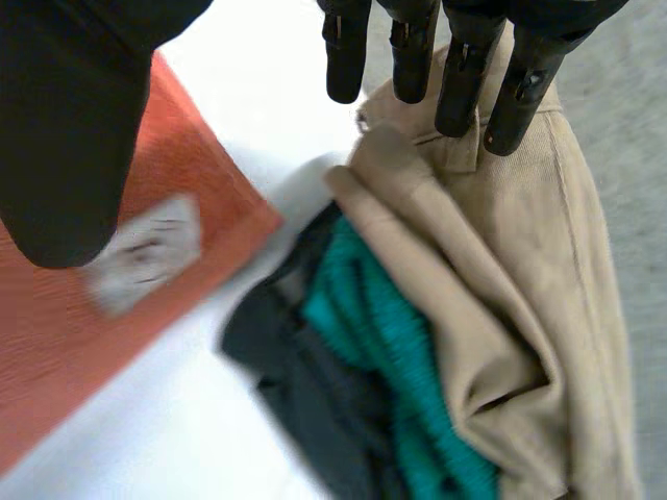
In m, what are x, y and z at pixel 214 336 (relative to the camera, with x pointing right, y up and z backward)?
(-0.060, -0.047, -0.215)

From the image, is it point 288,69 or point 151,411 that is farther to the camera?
point 288,69

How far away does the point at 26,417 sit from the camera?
0.139 metres

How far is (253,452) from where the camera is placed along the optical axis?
8.25 inches

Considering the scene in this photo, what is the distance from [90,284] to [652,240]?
2.088ft

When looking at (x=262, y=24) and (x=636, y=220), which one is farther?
(x=636, y=220)

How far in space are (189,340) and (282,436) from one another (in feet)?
0.258

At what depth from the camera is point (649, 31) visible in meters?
0.459

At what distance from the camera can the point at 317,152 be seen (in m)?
0.390

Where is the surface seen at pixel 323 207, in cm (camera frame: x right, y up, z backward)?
(-0.5, 3.3, -35.4)

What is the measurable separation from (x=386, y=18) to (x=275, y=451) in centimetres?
54.7

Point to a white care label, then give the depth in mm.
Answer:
[147,251], 199 mm

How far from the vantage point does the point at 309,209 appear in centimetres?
33.8

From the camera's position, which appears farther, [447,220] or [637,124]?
[637,124]

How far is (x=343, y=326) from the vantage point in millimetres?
199

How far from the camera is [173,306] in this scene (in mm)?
201

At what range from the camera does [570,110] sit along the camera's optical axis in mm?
517

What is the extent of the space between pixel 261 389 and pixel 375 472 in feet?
0.254
